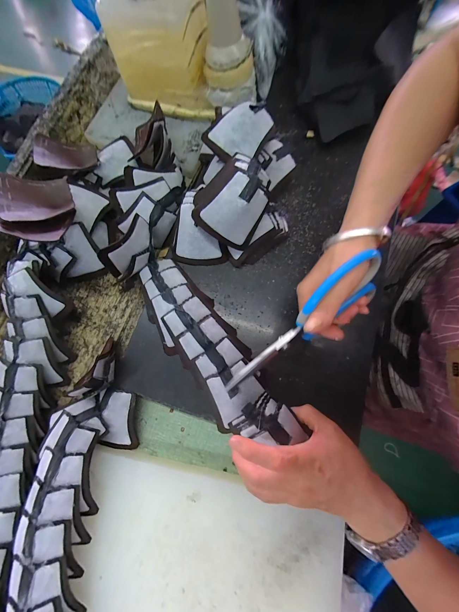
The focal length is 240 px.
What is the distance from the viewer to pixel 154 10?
0.974 feet

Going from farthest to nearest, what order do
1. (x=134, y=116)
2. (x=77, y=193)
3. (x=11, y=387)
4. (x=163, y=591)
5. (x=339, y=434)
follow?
(x=134, y=116)
(x=77, y=193)
(x=11, y=387)
(x=163, y=591)
(x=339, y=434)

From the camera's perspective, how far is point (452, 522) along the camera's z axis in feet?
1.35

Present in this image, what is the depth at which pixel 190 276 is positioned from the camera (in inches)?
13.21

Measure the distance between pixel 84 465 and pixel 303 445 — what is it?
24.0 cm

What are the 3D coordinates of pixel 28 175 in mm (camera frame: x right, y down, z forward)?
(-288, -188, 343)

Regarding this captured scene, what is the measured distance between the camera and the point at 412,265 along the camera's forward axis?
14.35 inches

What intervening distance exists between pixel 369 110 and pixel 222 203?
1.007ft

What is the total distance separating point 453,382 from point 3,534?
494mm

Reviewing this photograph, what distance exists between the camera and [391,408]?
37.0 cm

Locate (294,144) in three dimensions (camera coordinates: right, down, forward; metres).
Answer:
(0.107, -0.265, 0.391)

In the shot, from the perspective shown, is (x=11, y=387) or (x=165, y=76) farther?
(x=165, y=76)

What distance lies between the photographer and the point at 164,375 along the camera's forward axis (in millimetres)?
304

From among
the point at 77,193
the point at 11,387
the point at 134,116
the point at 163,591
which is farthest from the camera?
the point at 134,116

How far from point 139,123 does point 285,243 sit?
327 millimetres

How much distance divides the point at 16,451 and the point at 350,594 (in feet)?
1.45

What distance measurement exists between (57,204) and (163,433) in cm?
33.2

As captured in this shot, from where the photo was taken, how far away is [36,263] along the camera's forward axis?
314mm

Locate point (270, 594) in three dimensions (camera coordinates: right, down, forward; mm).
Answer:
(43, 305, 252)

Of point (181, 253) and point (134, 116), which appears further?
point (134, 116)

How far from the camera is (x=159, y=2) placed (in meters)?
0.30

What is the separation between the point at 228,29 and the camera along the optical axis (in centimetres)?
32.1

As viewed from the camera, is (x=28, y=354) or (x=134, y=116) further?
(x=134, y=116)
